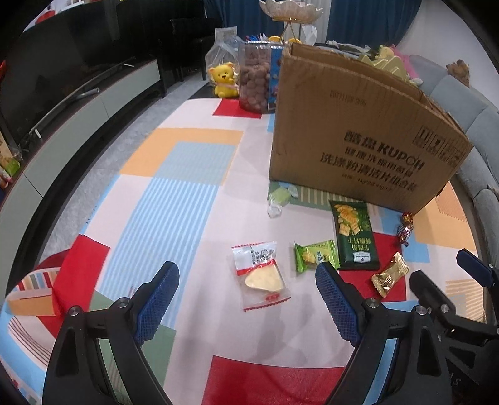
Along the viewing direction, how far away is the cardboard box at (x=356, y=131)? Reply in plain English.
Answer: Depth: 14.5 centimeters.
From the camera, how far is the cheese packet at (x=260, y=280)? Reply in plain English.
Answer: Its depth is about 16.0 centimeters.
Please work out how wide the cheese packet at (x=260, y=280) is. Reply in plain English.
Answer: roughly 3.8 centimeters
